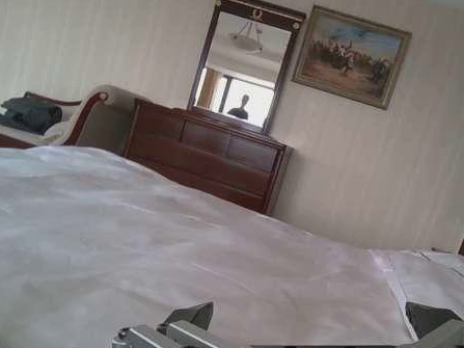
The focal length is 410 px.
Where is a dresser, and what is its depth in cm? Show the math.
Position in the image: (207, 156)
Edges: (131, 130), (279, 179)
Apparent size = √((279 - 131)² + (179 - 130)²) = 156 px
Physical size ≈ 115.7 cm
Distance from the camera = focal length · physical size / apparent size = 410 · 115.7 / 156 = 304.1 cm
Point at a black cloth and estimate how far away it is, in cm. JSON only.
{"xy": [29, 114], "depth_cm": 297.9}
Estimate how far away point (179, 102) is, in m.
3.405
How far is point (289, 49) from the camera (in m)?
3.219
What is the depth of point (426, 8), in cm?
312.3
